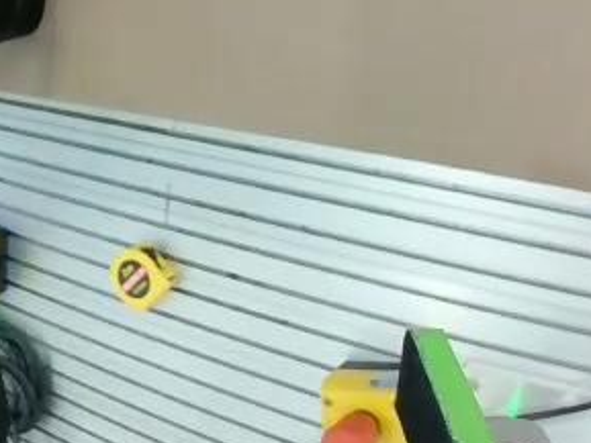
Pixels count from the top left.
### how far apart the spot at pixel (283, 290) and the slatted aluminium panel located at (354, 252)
The distance is about 8.0 centimetres.

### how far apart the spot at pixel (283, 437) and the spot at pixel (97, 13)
The distance is about 42.8 centimetres.

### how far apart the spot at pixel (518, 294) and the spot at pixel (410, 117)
The distance is about 21.0 centimetres.

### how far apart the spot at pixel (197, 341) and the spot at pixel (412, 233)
The distance is about 24.7 centimetres.

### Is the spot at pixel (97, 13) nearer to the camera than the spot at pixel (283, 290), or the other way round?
Looks like the spot at pixel (97, 13).

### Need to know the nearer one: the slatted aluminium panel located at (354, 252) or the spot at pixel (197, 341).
The slatted aluminium panel located at (354, 252) is nearer the lens.

